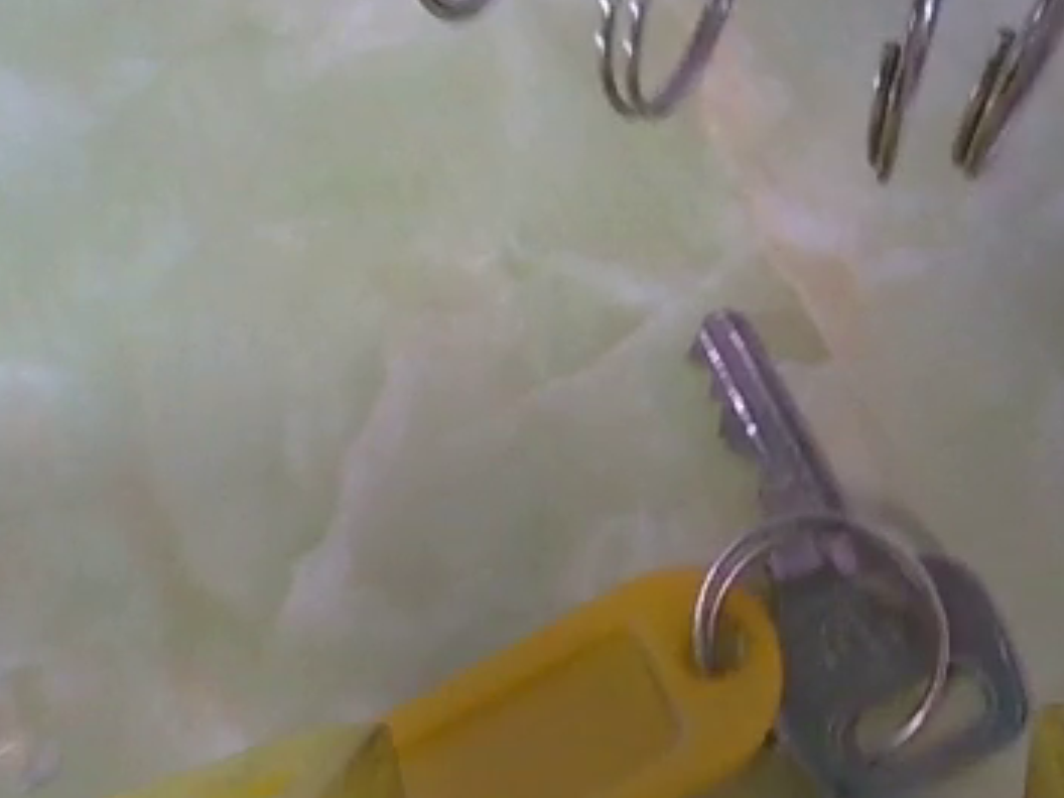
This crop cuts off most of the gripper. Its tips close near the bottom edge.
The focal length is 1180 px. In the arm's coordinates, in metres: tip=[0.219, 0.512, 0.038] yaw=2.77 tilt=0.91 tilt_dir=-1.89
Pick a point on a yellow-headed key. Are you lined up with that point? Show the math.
Yellow-headed key: at (850, 630)
Going straight down, the gripper lands at: (725, 791)
Gap right in the picture: about 0.012 m
Gap up in the picture: about 0.015 m
Picture right, in the arm's axes = (cos(yaw), sin(yaw)) = (cos(2.77), sin(2.77)) = (-0.932, 0.363)
Picture up, in the arm's axes = (-sin(yaw), cos(yaw)) = (-0.363, -0.932)
Move = gap right * picture right + gap up * picture up = 0.012 * (-0.932, 0.363) + 0.015 * (-0.363, -0.932) = (-0.017, -0.010) m
Target = tip + move = (0.219, 0.512) + (-0.017, -0.010) = (0.202, 0.502) m
Distance to move = sqrt((-0.017)^2 + (-0.010)^2) = 0.01972 m
Lined up (within 0.02 m)? 0.01972 < 0.02, so yes
